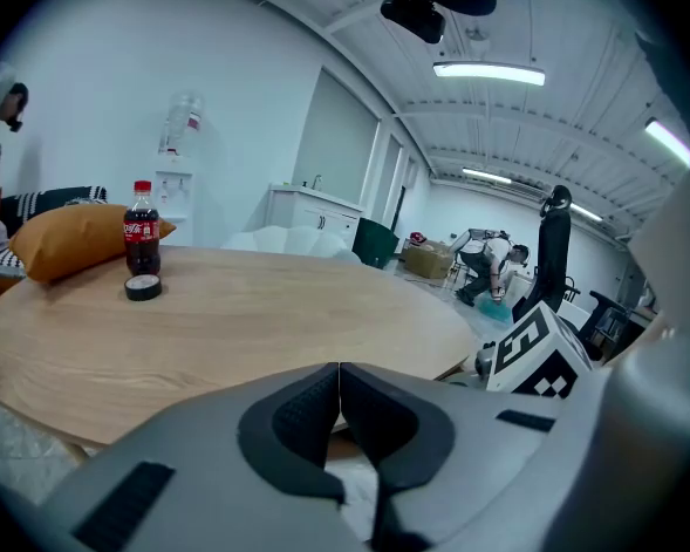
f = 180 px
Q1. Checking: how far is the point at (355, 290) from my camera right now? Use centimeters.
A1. 39.5 cm

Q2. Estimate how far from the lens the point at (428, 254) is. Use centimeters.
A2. 291.5 cm

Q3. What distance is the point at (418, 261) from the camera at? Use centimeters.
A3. 303.6 cm

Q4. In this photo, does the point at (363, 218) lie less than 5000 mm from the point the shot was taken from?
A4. yes

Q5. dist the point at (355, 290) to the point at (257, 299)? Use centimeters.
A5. 21.2 cm

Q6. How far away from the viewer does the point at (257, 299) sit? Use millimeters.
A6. 256 mm

